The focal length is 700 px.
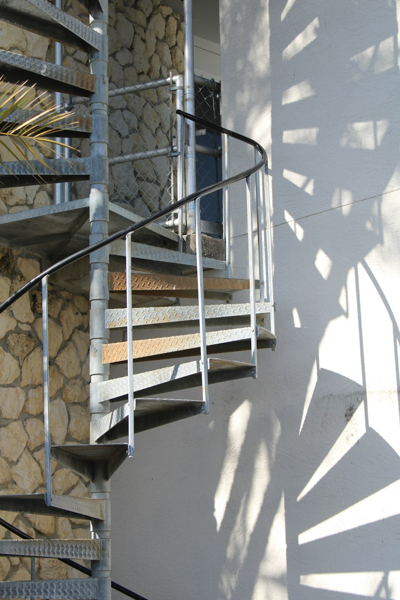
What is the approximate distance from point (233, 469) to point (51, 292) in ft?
5.14

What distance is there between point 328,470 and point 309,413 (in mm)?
312

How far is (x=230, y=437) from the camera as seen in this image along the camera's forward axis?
3984 mm

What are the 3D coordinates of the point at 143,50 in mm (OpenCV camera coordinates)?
(-448, -1972, 5500)

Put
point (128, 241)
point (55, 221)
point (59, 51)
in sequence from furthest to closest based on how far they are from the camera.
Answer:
1. point (59, 51)
2. point (55, 221)
3. point (128, 241)

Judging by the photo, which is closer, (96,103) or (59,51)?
(96,103)

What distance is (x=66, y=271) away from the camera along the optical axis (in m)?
4.05

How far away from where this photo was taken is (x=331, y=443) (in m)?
3.56

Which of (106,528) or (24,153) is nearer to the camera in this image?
(106,528)

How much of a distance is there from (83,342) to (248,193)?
1.70 metres

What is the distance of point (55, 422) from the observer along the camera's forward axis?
4254 millimetres

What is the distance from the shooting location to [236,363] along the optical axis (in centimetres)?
313

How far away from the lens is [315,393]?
12.1 feet

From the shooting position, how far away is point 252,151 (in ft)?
13.9

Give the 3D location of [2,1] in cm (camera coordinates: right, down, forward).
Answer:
(-91, -138, 321)

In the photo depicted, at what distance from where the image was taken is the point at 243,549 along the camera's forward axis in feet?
12.5

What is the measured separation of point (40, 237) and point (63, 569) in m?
1.96

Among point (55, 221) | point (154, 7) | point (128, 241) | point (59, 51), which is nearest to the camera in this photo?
point (128, 241)

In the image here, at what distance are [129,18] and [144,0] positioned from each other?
0.95 feet

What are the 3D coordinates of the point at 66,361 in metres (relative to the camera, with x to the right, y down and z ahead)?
(-0.85, 0.39, 4.41)

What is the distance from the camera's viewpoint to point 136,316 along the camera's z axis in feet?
10.9

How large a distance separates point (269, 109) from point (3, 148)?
158cm

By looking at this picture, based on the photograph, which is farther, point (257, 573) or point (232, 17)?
point (232, 17)
